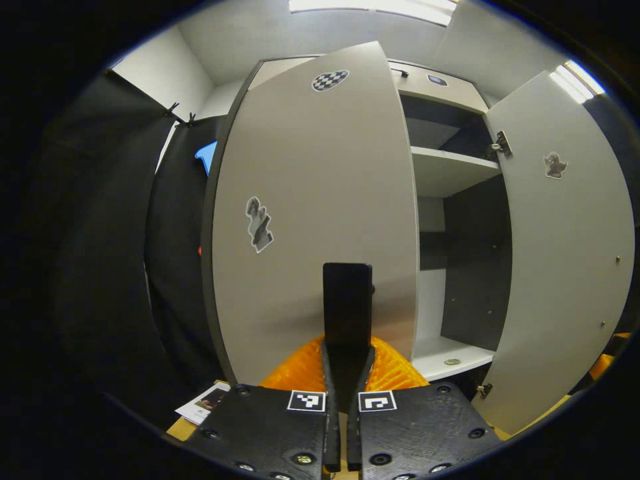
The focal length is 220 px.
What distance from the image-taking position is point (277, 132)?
22.8 centimetres

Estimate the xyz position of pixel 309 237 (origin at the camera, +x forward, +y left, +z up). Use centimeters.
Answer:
(21.2, 1.0, 0.3)

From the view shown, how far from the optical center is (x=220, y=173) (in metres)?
0.235

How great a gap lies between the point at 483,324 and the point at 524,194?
0.318 metres

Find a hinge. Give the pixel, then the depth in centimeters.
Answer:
(499, 143), 23.9 centimeters

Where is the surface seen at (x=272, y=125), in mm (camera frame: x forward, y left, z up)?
(230, 66, 163)

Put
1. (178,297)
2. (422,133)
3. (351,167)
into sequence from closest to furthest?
(351,167) < (422,133) < (178,297)

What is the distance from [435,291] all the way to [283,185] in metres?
0.481

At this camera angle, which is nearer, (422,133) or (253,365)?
(253,365)

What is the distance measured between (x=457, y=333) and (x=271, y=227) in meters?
0.512

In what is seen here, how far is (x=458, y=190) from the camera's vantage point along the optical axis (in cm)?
40.5

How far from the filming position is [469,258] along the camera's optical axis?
395 millimetres

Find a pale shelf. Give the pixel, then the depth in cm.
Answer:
(451, 169), 29.5 cm

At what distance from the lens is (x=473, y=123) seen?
305 mm

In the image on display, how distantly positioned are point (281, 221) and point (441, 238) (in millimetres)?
439

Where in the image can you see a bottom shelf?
[451, 354]

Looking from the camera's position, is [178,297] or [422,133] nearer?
[422,133]

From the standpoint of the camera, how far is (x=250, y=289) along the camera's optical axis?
223mm

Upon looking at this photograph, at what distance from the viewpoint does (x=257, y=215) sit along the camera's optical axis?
22.6cm

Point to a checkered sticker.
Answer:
(330, 80)

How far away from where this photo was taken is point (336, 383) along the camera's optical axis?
79mm
